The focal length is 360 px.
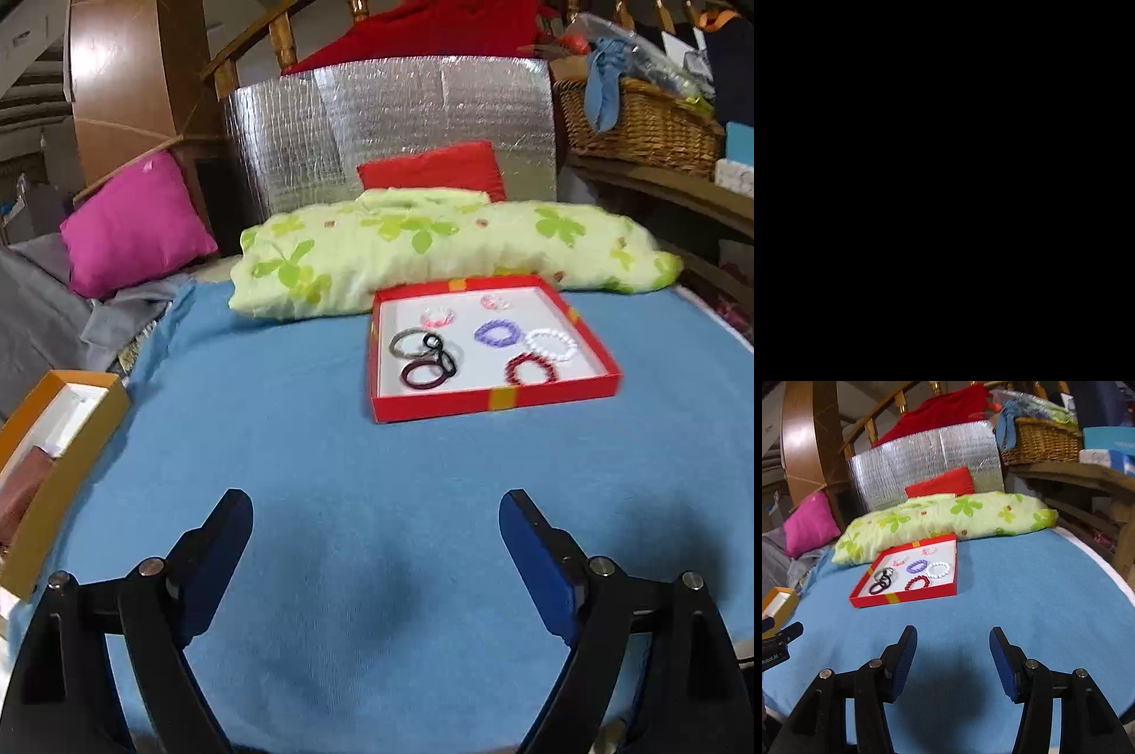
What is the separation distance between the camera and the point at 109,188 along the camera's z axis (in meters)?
0.641

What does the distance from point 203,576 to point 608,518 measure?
0.277m

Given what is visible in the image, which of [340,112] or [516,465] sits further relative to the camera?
[340,112]

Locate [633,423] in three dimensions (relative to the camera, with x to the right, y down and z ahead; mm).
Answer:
(256, 42, 287)

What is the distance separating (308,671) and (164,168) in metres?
1.025

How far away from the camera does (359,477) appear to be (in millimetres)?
298

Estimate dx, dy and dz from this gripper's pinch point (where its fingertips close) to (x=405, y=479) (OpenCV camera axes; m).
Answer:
(0.026, 0.043, 0.161)

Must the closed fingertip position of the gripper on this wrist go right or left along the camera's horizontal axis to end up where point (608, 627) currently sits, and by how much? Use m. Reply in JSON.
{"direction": "right", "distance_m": 0.049}

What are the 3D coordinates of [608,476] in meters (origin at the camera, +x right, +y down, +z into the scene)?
(0.199, 0.082, 0.249)

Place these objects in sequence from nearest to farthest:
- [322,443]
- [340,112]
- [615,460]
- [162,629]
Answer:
[162,629], [615,460], [322,443], [340,112]

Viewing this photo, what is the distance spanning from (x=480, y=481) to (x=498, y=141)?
1047 mm

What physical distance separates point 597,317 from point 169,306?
2.638 feet

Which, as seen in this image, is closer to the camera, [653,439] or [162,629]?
[162,629]

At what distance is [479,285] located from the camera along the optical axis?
0.530 meters

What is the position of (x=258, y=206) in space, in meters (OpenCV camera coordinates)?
(-0.381, -0.562, 1.023)

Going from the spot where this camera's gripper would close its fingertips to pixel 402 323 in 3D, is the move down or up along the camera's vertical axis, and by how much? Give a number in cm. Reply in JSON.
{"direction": "up", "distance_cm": 11.6}

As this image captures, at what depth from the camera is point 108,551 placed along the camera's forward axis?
254mm

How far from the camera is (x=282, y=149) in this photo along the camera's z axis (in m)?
0.912

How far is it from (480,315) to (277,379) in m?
0.288

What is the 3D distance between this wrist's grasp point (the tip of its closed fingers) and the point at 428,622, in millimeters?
140

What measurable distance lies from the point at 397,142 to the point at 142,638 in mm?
1158

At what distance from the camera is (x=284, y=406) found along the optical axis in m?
0.396

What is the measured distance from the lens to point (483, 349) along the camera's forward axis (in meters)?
0.414

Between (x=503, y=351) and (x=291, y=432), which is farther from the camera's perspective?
(x=503, y=351)

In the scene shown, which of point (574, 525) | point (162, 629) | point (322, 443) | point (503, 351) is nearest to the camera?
point (162, 629)

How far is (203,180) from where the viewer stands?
83.6 cm

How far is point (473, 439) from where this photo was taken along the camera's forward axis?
31.3 centimetres
